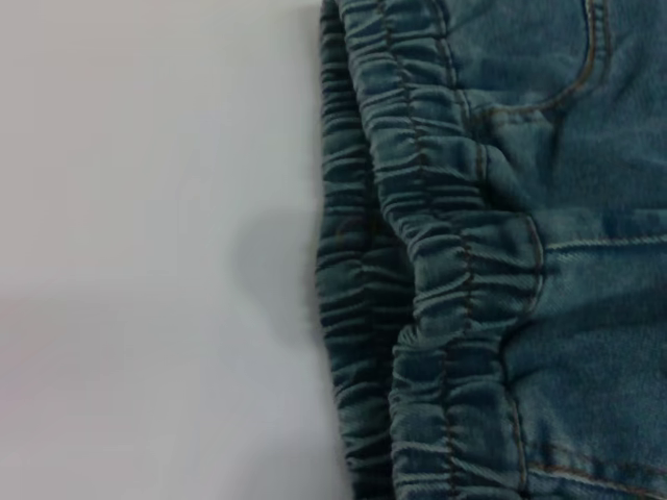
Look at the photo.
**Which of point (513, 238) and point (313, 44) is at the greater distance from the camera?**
point (313, 44)

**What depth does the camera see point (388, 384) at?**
approx. 11 in

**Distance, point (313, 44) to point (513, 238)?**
approx. 6 in

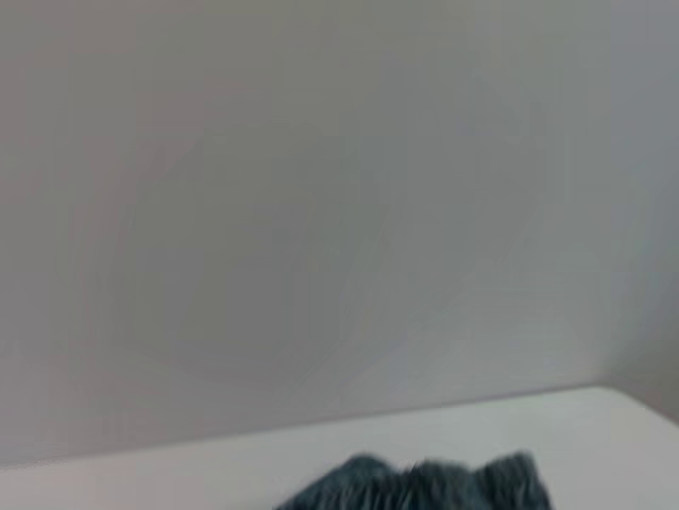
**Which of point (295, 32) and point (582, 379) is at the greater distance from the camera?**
point (582, 379)

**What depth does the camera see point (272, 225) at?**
approx. 17 in

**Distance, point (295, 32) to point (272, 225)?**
approx. 5 in

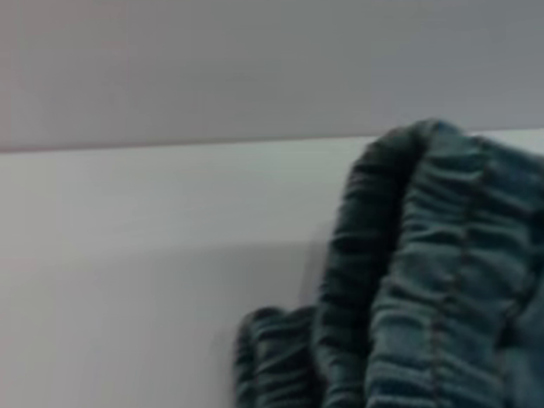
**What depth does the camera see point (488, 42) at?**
approx. 15 in

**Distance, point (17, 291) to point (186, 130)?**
approx. 4 in

